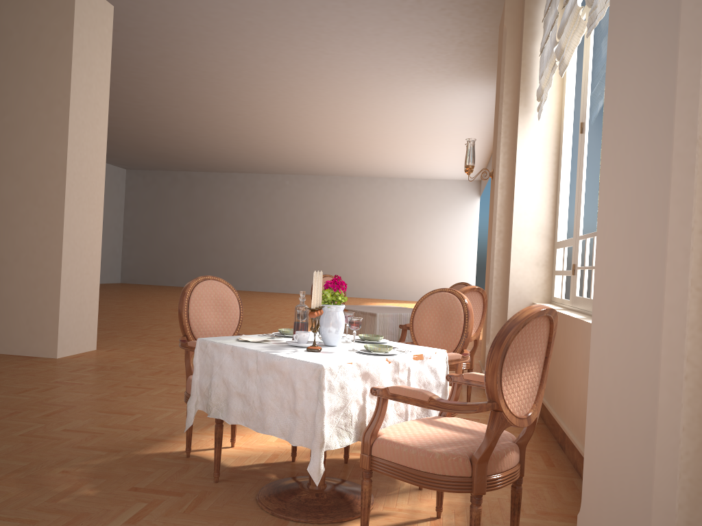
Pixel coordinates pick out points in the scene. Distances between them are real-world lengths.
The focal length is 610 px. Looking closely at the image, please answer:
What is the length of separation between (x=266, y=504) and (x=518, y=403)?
117cm

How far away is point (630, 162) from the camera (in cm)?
136

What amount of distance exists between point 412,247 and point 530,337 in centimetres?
1790

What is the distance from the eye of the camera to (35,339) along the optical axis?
19.0 feet

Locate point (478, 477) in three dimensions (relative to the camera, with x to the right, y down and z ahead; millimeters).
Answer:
(411, 665, 1954)

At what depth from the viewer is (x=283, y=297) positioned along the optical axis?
58.6 ft

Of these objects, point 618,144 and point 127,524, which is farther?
point 127,524

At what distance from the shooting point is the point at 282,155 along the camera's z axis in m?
16.9

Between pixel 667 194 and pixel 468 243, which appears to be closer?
pixel 667 194

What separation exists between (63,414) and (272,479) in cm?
173

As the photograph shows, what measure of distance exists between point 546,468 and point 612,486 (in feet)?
6.61

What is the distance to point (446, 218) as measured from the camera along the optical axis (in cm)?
1967

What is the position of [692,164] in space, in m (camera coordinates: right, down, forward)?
(0.61, -0.19, 1.08)

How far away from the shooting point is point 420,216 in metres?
19.8

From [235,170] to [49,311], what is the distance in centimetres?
1501

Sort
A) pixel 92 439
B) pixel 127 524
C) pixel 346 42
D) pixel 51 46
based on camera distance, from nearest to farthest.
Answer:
pixel 127 524
pixel 92 439
pixel 51 46
pixel 346 42

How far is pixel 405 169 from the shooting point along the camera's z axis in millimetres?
18149

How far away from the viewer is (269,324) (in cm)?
987

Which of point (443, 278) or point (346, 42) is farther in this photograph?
point (443, 278)

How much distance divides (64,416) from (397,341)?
2.37 m

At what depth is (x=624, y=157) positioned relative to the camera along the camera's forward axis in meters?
1.41

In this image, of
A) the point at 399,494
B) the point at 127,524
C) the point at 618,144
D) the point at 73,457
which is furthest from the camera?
the point at 73,457

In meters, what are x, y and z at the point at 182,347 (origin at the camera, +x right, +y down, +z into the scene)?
(-0.83, 0.38, 2.99)
